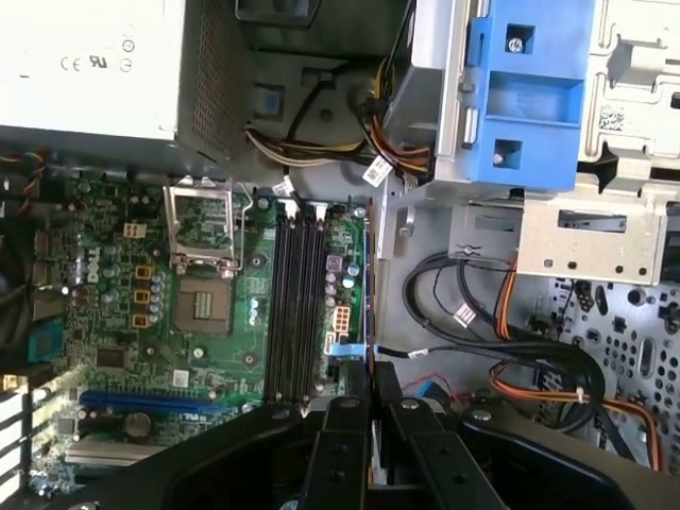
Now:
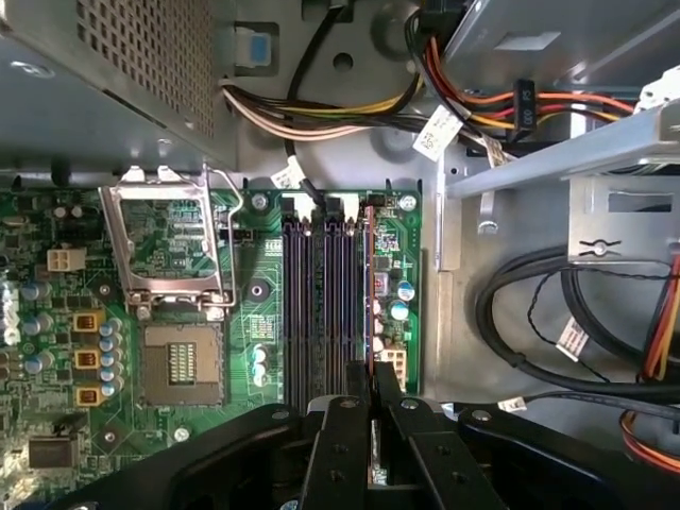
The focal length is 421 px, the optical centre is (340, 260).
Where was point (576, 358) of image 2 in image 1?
[465, 325]
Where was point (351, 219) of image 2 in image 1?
[320, 219]
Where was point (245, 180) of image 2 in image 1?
[255, 188]
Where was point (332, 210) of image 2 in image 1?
[308, 213]
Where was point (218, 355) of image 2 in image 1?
[227, 302]
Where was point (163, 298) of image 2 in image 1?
[194, 260]
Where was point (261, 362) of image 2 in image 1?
[255, 308]
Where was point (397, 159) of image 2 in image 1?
[356, 183]
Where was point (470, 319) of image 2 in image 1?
[397, 293]
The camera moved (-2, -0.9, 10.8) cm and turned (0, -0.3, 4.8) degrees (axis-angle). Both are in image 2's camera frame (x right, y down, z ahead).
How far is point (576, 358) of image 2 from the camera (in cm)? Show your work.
Match in image 1: (465, 325)
Lens distortion: small
Corrected for the turn = (465, 325) rotated by (0, 0.3, -4.8) degrees = (472, 314)
Disparity in x = 472 - 576 = -104 px
Pixels from centre = 472 - 340 = 132 px
Depth = (focal length * move right - pixels from centre * move ahead) / disparity = (421 * (-2) - 132 * 10.8) / (-104) = (-842 - 1425.6) / (-104) = -2267.6 / (-104) = 21.8 cm
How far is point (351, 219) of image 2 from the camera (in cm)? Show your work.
Match in image 1: (320, 219)
Lens distortion: small
Corrected for the turn = (320, 219) rotated by (0, 0.3, -4.8) degrees = (319, 221)
Disparity in x = 319 - 351 = -32 px
Pixels from centre = 319 - 340 = -21 px
Depth = (focal length * move right - pixels from centre * move ahead) / disparity = (421 * (-2) - (-21) * 10.8) / (-32) = (-842 - (-226.8)) / (-32) = -615.2 / (-32) = 19.2 cm
